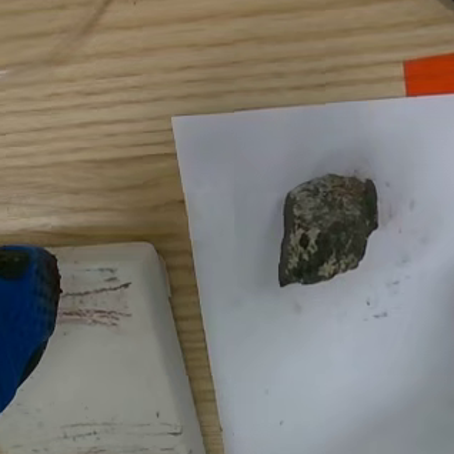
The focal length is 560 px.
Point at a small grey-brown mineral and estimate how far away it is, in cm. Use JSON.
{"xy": [330, 212], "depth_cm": 12.1}
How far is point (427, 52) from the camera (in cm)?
11.9
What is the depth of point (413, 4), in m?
0.115
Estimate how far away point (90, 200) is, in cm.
14.7
